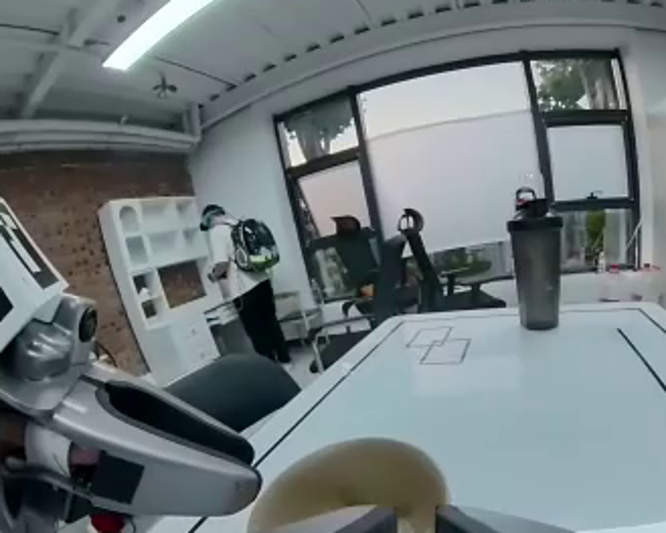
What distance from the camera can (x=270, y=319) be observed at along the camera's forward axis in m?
2.779

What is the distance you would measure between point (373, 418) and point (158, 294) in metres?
3.072

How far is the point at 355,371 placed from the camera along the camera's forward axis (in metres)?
0.461

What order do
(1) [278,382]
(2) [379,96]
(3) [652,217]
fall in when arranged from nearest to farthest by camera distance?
(1) [278,382]
(3) [652,217]
(2) [379,96]

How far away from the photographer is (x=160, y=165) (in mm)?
3417

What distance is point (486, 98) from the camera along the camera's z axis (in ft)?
8.669

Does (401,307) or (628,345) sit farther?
(401,307)

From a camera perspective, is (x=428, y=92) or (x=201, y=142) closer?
(x=428, y=92)

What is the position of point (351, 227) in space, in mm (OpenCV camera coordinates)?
(154, -339, 2771)

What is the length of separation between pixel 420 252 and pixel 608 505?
1840mm

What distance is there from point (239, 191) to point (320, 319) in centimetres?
165.5

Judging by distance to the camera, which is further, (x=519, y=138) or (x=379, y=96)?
(x=379, y=96)

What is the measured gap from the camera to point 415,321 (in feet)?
2.126

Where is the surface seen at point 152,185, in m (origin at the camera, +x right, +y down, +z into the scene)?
(-1.922, -0.915, 3.298)

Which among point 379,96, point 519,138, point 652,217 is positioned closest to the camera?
point 652,217

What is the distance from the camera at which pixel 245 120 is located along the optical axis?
3.369 m

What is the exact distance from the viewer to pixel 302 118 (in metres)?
3.428

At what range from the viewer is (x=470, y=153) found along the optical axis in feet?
9.101

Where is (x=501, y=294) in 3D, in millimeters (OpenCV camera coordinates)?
(1474, 200, 2447)

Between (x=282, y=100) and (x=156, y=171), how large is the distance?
150.0 cm

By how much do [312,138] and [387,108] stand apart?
2.768 ft

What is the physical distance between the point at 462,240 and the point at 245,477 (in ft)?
10.254

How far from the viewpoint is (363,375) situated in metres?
0.438
